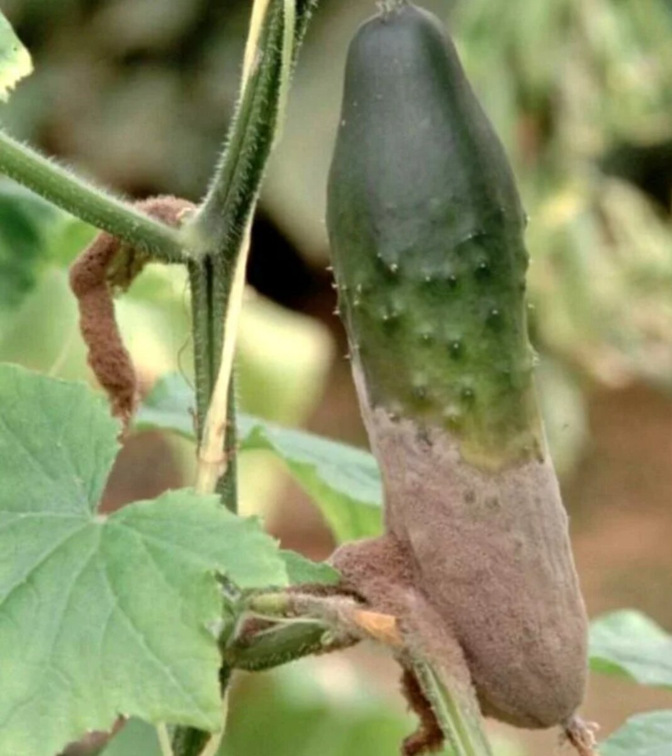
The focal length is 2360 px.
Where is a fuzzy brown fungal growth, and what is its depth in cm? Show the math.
Position in the image: (99, 303)
Endpoints: (113, 414), (136, 203)
Span in pixels = √((136 − 113)² + (414 − 203)²) = 212 px
True span ≈ 4.7 cm
Distance = focal length × true span ÷ span in pixels = 2360 × 4.7 ÷ 212 = 52.3 cm
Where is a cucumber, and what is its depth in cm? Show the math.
Position in the image: (448, 378)
Endpoints: (385, 14), (512, 722)
Span in pixels = √((512 − 385)² + (722 − 14)²) = 719 px
True span ≈ 14.4 cm
Distance = focal length × true span ÷ span in pixels = 2360 × 14.4 ÷ 719 = 47.3 cm
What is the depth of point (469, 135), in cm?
46.8
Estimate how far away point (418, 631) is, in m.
0.464
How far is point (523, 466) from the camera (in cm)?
47.8
